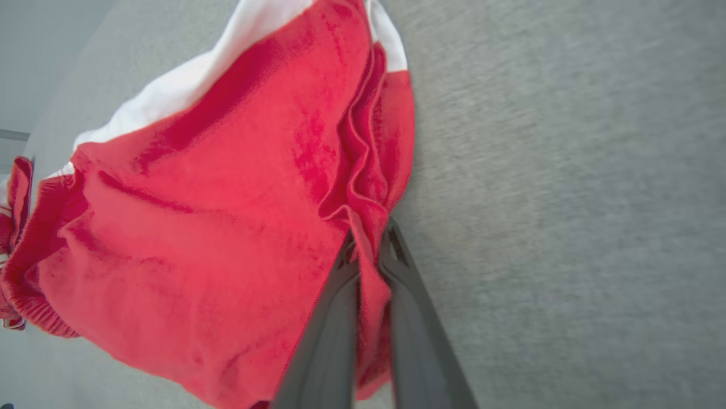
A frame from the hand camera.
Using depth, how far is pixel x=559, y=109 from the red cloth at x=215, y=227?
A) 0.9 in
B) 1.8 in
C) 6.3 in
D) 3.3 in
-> C
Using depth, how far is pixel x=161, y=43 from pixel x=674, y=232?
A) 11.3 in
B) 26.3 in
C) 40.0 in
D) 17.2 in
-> A
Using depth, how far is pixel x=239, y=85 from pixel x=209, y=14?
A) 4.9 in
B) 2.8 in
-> B
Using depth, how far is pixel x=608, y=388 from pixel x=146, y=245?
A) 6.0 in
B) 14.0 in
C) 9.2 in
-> C
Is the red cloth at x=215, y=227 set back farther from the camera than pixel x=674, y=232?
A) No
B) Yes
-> B
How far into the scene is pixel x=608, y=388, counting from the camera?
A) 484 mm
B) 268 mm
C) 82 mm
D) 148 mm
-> C
